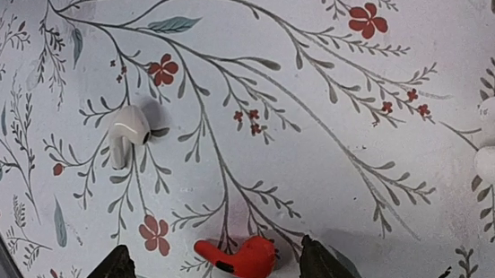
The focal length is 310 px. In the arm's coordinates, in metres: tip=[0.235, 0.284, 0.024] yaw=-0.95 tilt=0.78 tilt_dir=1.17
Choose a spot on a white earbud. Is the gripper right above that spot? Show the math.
White earbud: pixel (128, 130)
Going straight down, the gripper lands at: (223, 255)
Gap right in the image ≈ -0.041 m
Gap up in the image ≈ 0.047 m
Image right, in the arm's axes = (cos(yaw), sin(yaw)) = (cos(-0.95), sin(-0.95)) = (0.582, -0.813)
Image up, in the arm's axes = (-sin(yaw), cos(yaw)) = (0.813, 0.582)
Move = gap right × image right + gap up × image up = -0.041 × (0.582, -0.813) + 0.047 × (0.813, 0.582) = (0.014, 0.061) m
New position = tip + move = (0.235, 0.284) + (0.014, 0.061) = (0.249, 0.345) m
Distance to move = √(0.014² + 0.061²) = 0.063 m
Lined up (within 0.02 m)? 0.063 ≥ 0.02, so no
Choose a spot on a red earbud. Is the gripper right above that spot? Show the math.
Red earbud: pixel (240, 258)
Going straight down, the gripper lands at: (223, 255)
Gap right in the image ≈ 0.007 m
Gap up in the image ≈ -0.001 m
Image right, in the arm's axes = (cos(yaw), sin(yaw)) = (cos(-0.95), sin(-0.95)) = (0.582, -0.813)
Image up, in the arm's axes = (-sin(yaw), cos(yaw)) = (0.813, 0.582)
Move = gap right × image right + gap up × image up = 0.007 × (0.582, -0.813) + (-0.001) × (0.813, 0.582) = (0.003, -0.006) m
New position = tip + move = (0.235, 0.284) + (0.003, -0.006) = (0.238, 0.278) m
Distance to move = √(0.003² + (-0.006)²) = 0.007 m
Lined up (within 0.02 m)? 0.007 < 0.02, so yes
